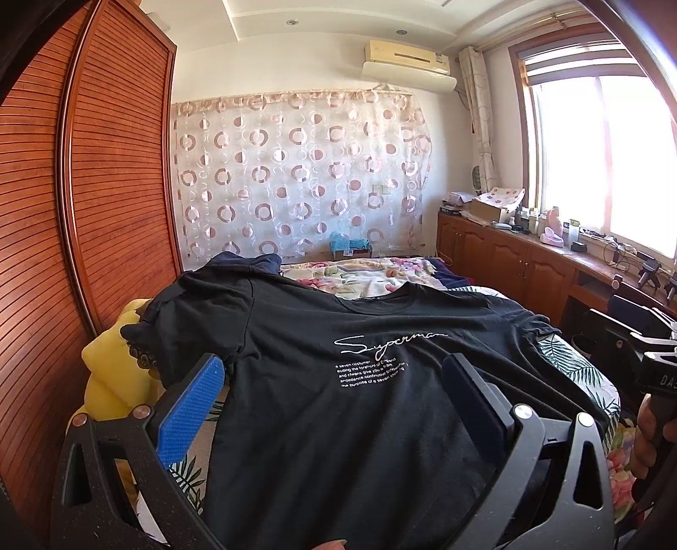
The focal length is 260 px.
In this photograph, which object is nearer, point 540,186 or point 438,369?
point 438,369

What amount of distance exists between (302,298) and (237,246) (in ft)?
5.716

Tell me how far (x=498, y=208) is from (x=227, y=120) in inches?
83.01

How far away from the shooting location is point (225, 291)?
0.345 meters

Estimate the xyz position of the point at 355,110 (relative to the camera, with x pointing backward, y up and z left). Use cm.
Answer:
(-172.1, 137.3, -18.0)

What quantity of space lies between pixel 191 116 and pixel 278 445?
89.61 inches

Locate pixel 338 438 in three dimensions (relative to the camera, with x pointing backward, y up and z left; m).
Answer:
(-0.226, -0.151, -0.006)

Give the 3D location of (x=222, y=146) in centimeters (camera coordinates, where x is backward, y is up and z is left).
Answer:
(-168.7, 107.0, 84.6)

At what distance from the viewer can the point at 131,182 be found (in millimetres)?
699

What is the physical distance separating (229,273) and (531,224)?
1893 mm

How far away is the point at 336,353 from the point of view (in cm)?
35.2

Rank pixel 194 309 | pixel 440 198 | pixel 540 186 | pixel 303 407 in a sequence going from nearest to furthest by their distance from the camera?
pixel 303 407
pixel 194 309
pixel 540 186
pixel 440 198

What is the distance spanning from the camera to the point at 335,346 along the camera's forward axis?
0.367m

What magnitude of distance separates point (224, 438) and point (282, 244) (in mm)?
1905

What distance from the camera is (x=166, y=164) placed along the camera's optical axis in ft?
3.147

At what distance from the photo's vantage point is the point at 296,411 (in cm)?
25.9

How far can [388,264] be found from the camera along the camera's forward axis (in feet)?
4.735

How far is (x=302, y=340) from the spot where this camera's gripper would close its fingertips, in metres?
0.233

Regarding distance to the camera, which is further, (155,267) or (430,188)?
(430,188)

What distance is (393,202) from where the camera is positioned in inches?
79.82

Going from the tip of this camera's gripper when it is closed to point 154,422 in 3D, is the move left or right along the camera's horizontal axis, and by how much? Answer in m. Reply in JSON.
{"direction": "left", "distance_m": 0.056}

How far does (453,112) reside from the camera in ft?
5.816

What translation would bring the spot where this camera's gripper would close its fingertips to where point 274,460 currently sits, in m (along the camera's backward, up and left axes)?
(-0.070, -0.129, 0.054)

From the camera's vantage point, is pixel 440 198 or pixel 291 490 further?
pixel 440 198

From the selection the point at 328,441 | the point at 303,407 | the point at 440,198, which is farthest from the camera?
the point at 440,198

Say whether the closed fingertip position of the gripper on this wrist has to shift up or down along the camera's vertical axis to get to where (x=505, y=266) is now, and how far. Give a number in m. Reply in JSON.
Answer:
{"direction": "up", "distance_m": 0.156}

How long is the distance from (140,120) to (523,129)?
2.323 metres
